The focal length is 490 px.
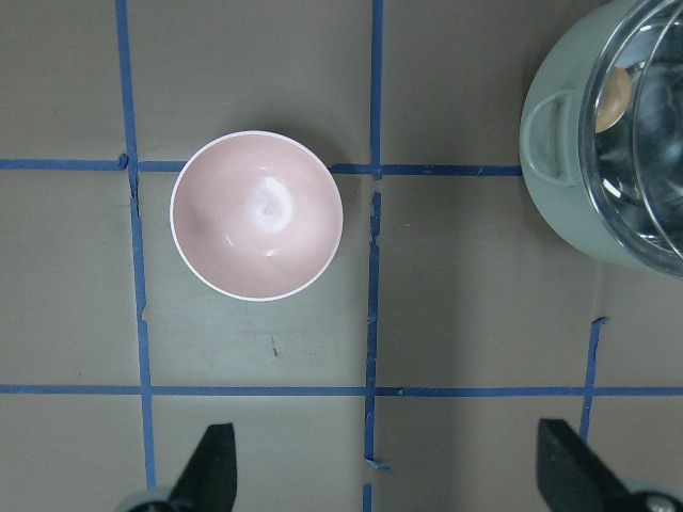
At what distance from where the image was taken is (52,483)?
1.790 feet

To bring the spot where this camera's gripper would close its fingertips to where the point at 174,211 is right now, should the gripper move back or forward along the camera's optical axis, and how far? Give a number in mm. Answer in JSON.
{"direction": "forward", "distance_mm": 256}

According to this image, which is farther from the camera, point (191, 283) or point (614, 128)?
point (191, 283)

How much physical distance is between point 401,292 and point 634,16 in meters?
0.30

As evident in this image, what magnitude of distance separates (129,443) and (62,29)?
424 millimetres

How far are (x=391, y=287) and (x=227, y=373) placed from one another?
7.69 inches

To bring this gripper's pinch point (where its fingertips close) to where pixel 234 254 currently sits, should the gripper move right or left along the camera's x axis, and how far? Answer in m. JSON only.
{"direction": "left", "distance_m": 0.120}

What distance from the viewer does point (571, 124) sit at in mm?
378

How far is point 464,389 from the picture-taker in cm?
52.7

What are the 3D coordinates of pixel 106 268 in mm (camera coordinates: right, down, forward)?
(-243, 13, 500)

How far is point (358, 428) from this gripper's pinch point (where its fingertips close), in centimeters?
39.6

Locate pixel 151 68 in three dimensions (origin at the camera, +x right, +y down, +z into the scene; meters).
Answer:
(-0.184, -0.175, 0.464)

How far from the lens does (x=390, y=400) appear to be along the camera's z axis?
1.736 ft

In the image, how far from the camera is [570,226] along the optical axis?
0.42 metres

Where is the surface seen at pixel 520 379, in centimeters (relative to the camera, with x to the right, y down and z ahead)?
(18.5, 13.2, 52.5)

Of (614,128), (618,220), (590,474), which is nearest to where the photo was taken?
(590,474)

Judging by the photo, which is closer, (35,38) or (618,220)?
(618,220)

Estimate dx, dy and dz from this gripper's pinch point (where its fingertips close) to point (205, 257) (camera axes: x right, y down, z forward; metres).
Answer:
(-0.138, -0.056, 0.282)

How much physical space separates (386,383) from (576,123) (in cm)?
31.0

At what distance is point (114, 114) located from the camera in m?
0.47

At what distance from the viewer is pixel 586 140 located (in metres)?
0.37

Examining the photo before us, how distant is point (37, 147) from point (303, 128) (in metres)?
0.26

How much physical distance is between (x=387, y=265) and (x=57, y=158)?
1.117 feet

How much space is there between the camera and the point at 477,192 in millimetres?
488

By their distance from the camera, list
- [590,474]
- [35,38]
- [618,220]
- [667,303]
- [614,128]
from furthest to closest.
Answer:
[667,303]
[35,38]
[614,128]
[618,220]
[590,474]

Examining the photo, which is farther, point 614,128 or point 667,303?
point 667,303

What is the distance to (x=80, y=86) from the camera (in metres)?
0.47
